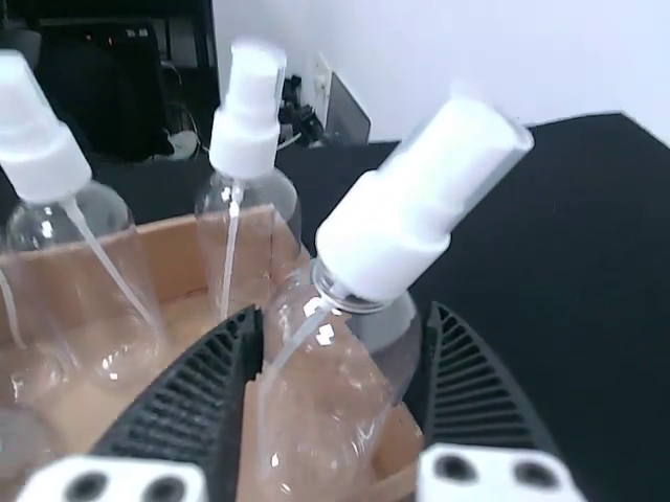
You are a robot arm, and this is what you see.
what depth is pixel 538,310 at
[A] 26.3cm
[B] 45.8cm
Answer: [A] 26.3cm
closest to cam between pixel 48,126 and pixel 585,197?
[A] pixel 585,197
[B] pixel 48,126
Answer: [B] pixel 48,126
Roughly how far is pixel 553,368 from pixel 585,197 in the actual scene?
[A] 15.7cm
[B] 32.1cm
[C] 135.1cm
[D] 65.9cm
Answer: [A] 15.7cm
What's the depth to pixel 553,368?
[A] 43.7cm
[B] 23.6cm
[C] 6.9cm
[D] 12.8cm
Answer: [B] 23.6cm
